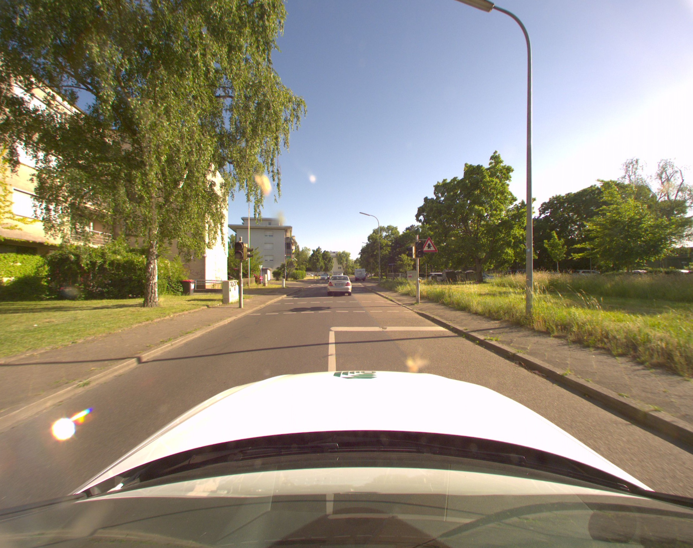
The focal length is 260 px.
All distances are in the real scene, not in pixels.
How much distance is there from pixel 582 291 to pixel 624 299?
335 cm

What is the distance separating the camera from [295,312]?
1066 centimetres

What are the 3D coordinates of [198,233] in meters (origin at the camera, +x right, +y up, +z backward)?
(-6.87, 1.71, -11.65)

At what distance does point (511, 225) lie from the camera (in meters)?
25.9

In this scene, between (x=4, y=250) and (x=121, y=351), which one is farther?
(x=4, y=250)

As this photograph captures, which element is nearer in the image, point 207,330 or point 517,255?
point 207,330

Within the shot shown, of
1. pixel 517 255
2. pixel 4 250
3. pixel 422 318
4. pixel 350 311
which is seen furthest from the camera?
pixel 517 255

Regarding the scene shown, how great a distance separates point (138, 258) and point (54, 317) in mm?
9012

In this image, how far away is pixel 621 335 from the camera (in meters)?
5.02

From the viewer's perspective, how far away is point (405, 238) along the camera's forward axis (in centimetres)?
4573

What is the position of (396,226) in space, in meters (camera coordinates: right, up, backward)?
(10.00, 10.05, -57.24)

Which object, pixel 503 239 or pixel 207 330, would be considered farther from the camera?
pixel 503 239

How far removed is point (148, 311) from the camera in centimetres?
944

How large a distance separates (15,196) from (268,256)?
4616 cm

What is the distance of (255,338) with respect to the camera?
638 cm

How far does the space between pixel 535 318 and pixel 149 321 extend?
11.0m

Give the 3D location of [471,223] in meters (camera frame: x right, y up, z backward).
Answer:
(15.21, 6.07, -32.87)

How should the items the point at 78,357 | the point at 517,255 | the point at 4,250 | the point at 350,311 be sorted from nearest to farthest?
1. the point at 78,357
2. the point at 350,311
3. the point at 4,250
4. the point at 517,255

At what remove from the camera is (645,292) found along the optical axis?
11.2 m

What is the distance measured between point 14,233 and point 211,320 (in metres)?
14.1

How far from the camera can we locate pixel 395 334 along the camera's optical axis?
6.67 metres

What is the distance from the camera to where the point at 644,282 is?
37.6 ft

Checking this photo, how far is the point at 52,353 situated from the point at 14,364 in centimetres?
56
